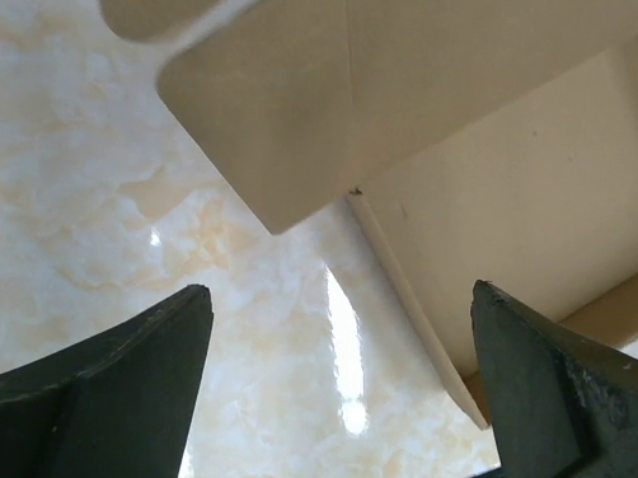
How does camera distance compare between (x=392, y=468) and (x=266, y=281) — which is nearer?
(x=266, y=281)

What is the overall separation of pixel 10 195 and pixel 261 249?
145mm

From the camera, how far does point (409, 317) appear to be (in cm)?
35.1

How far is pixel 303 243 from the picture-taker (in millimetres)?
338

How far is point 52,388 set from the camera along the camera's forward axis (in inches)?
2.90

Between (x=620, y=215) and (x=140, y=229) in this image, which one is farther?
(x=620, y=215)

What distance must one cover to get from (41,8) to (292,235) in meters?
0.197

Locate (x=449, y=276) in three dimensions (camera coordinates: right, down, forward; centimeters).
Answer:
(9.5, 2.7, 36.0)

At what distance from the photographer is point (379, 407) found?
361 millimetres

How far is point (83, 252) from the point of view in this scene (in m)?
0.291

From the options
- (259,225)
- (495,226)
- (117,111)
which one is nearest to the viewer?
(117,111)

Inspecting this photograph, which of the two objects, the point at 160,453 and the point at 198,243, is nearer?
the point at 160,453

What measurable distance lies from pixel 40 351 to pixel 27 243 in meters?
0.061

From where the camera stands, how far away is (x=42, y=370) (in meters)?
0.085

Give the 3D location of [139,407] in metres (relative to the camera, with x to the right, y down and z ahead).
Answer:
(-0.035, 0.033, 0.099)

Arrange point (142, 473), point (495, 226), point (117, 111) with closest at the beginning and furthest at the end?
point (142, 473) < point (117, 111) < point (495, 226)

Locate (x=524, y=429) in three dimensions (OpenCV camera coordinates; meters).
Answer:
(0.043, 0.040, 0.103)

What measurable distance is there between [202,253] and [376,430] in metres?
0.180

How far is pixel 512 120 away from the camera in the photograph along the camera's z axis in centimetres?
34.8

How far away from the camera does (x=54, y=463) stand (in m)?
0.070

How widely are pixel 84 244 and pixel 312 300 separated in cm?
14.6

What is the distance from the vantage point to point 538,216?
1.207 ft

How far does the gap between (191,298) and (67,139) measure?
0.204 meters
